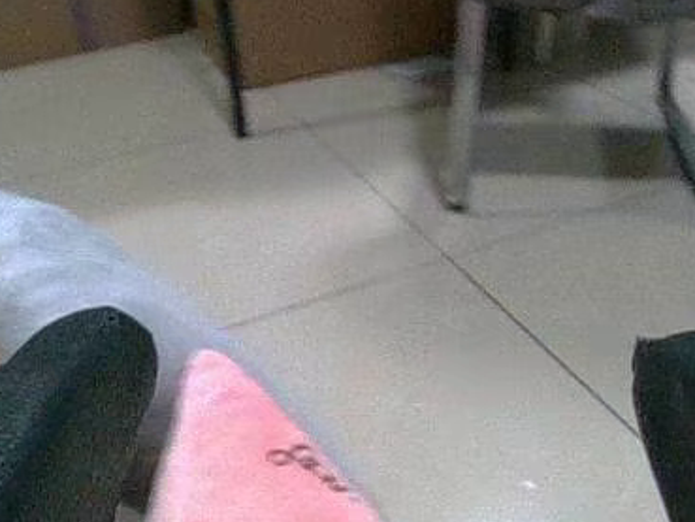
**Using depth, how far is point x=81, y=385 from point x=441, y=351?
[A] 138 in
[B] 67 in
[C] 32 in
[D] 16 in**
C

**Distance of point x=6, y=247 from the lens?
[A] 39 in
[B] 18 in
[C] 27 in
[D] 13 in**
B

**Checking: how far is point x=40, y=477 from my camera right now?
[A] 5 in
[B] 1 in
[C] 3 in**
C

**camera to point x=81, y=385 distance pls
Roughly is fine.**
3 in.

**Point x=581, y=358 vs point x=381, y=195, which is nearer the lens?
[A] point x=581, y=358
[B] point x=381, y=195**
A

